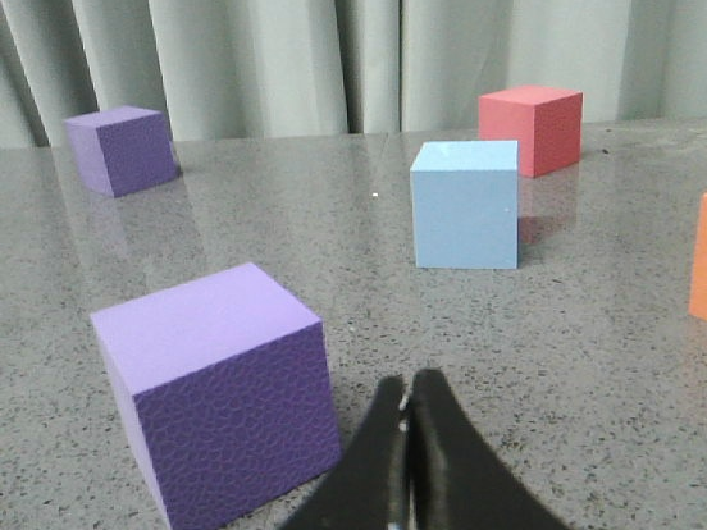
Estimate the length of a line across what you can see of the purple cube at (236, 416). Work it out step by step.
Physical size: about 8.3 cm
Edge pixels: (193, 282), (264, 502)
Size in the image = sqrt((264 - 193)^2 + (502 - 282)^2) = 231 px
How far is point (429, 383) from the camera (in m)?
0.109
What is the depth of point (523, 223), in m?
0.432
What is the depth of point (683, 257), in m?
0.367
